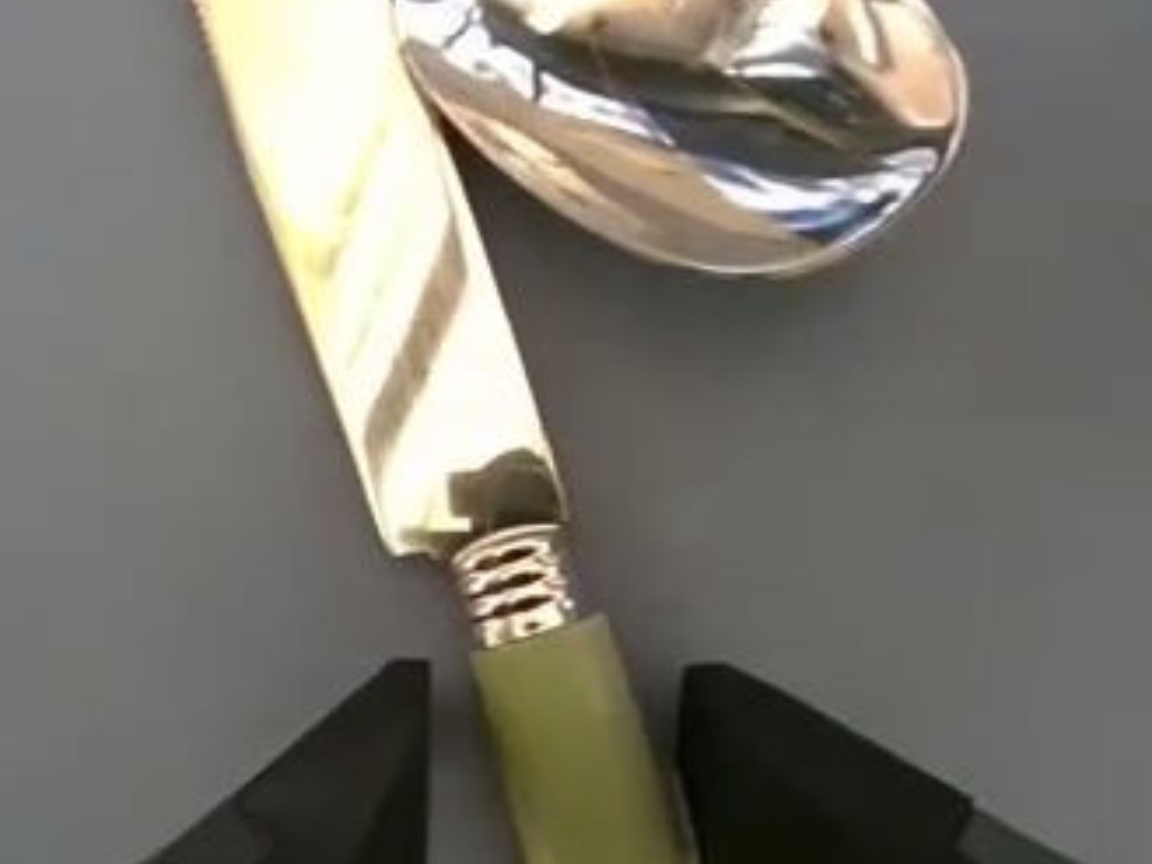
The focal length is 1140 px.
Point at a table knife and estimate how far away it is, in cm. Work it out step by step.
Pixel: (554, 813)
Edge pixels: (378, 526), (556, 462)
Size in pixels = sqrt((556 - 378)^2 + (526 - 462)^2) = 189 px
Actual size: about 1.6 cm
Distance = focal length * actual size / size in pixels = 1140 * 1.6 / 189 = 9.7 cm
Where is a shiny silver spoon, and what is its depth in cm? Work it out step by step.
Pixel: (688, 43)
Edge pixels: (407, 71), (964, 71)
Size in pixels = 964 - 407 = 557 px
Actual size: about 4.4 cm
Distance = focal length * actual size / size in pixels = 1140 * 4.4 / 557 = 9.0 cm
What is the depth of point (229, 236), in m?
0.099
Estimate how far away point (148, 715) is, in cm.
9.8
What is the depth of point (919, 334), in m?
0.097
